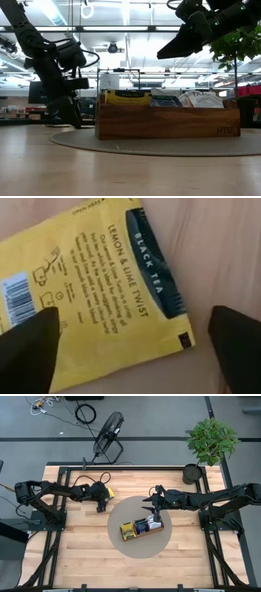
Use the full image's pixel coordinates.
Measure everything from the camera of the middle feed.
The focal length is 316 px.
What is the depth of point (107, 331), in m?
0.113
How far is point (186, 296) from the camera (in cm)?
11.3
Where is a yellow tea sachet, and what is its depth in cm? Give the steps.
Pixel: (83, 288)
Edge pixels: (47, 219), (111, 372)
Size in pixels = sqrt((111 - 47)^2 + (372 - 219)^2) = 166 px
True size ≈ 6.3 cm
Distance from the camera = focal length * true size / size in pixels = 316 * 6.3 / 166 = 12.0 cm
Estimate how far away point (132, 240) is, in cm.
11.5
